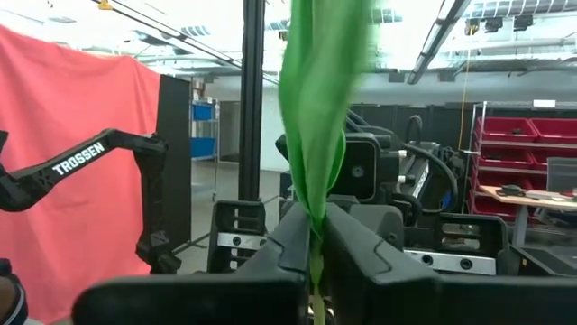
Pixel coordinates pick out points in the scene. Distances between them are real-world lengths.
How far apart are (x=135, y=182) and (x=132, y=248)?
0.526 m

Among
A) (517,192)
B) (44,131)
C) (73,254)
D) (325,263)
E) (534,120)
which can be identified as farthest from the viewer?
(534,120)

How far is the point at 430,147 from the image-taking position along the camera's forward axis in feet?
1.461

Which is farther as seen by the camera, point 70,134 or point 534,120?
point 534,120

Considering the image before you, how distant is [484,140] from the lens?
11.076ft

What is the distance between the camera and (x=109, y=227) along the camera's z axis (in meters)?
2.105

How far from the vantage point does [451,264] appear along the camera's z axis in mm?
163

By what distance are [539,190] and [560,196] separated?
50.7 centimetres

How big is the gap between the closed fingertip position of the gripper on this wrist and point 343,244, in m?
0.035

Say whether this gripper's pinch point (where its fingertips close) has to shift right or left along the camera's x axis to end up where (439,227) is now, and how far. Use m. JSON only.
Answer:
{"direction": "right", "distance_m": 0.081}

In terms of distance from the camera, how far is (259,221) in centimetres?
21.1

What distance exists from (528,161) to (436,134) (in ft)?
3.544

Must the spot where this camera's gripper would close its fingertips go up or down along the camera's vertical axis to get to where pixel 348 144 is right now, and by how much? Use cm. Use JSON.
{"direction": "up", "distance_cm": 3.2}

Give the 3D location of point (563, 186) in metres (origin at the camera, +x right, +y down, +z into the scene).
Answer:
(2.668, 0.219, 2.803)

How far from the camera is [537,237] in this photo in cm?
289.6

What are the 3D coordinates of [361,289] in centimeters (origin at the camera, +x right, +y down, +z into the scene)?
(1.5, 2.7, 6.2)

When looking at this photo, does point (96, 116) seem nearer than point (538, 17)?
Yes

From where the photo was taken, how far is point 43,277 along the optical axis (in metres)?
1.716

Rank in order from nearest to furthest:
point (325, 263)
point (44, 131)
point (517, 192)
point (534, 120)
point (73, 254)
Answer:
point (325, 263), point (44, 131), point (73, 254), point (517, 192), point (534, 120)

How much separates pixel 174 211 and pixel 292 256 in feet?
10.095

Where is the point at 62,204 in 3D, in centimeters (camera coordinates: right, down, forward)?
(-142.0, 25.3, 180.0)

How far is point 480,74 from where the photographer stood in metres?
4.269

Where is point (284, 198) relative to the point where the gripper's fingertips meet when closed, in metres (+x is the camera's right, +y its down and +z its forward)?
(-0.061, 0.301, 2.618)

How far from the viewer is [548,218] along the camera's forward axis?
9.408 feet

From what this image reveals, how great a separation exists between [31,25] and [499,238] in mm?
4825

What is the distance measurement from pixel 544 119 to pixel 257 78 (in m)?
4.021

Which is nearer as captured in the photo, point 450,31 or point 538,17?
point 450,31
